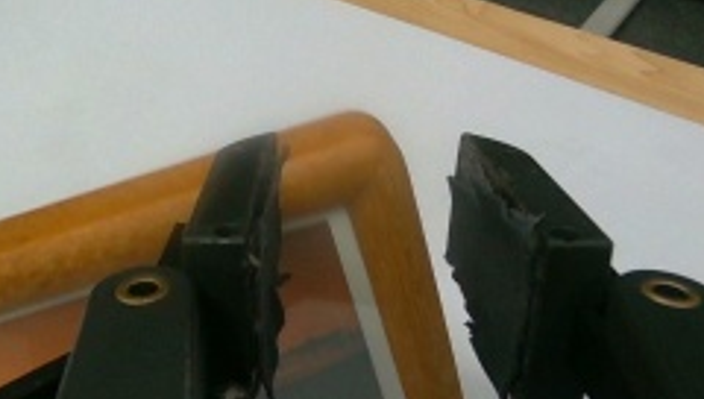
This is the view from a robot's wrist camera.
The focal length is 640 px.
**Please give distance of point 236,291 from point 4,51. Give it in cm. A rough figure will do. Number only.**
41

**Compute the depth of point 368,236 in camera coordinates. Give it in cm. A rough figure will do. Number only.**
12

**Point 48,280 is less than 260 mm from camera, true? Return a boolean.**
true

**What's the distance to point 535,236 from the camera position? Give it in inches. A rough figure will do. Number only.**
3

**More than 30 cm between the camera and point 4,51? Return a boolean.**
true

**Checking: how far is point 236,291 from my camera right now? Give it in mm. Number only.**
73

